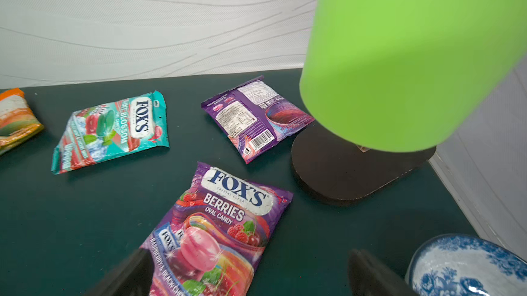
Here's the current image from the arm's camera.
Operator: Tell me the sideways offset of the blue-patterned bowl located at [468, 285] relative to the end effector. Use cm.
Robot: Right by 20 cm
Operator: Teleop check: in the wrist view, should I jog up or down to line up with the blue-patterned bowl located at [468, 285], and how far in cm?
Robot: Down by 10 cm
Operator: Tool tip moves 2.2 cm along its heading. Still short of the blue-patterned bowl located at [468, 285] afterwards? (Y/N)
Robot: Y
